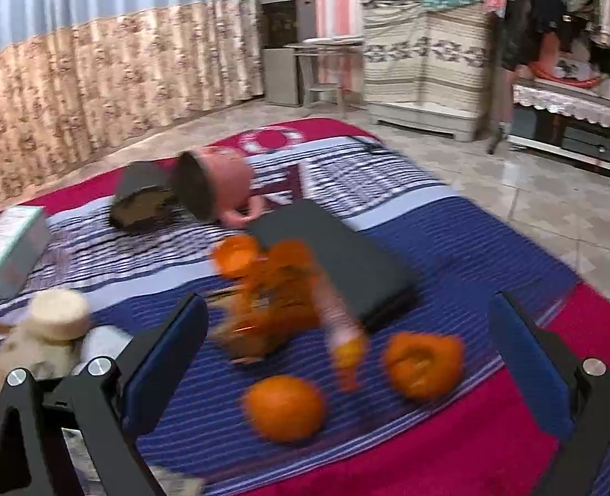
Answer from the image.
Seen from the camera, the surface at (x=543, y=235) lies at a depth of 105 cm.
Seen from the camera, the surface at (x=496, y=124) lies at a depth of 182 cm.
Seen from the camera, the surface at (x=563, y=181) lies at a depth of 135 cm.
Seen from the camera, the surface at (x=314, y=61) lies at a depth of 241 cm.
